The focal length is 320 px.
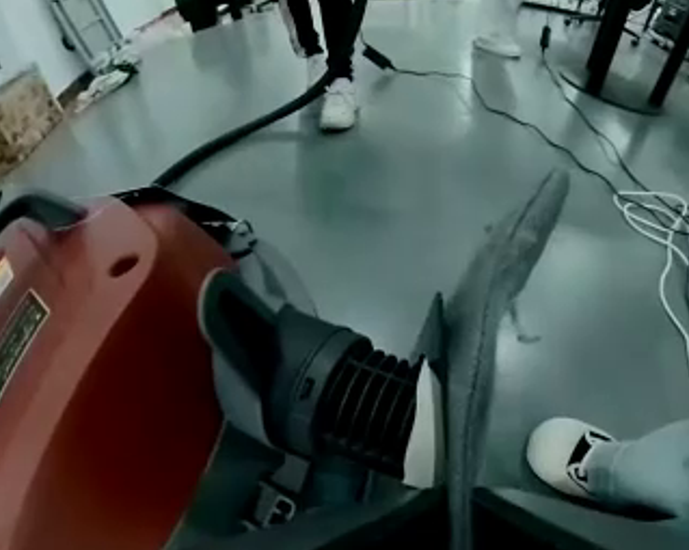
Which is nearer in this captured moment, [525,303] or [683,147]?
[525,303]

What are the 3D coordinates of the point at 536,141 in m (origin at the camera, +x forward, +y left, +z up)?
(0.858, -0.544, 0.430)

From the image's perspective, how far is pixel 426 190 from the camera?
2.527ft

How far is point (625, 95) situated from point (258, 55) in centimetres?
183.4

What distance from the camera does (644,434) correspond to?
0.343 metres

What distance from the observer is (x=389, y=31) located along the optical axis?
170.0cm

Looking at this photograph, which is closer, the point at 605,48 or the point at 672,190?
the point at 672,190

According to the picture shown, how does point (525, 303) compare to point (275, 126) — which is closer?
point (525, 303)

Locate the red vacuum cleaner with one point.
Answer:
[61, 395]

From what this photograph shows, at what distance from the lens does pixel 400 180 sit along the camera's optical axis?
810mm

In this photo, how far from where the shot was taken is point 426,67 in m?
1.264

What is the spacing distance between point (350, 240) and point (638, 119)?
1265mm

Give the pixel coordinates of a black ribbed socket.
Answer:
(333, 395)

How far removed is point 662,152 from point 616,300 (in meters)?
0.802

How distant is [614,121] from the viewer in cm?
91.9

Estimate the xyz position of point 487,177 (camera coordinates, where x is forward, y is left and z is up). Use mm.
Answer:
(773, -344, 258)

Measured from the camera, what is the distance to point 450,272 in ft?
2.014

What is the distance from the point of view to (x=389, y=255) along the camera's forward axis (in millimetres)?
667

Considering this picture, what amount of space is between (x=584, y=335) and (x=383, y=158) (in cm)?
66.3
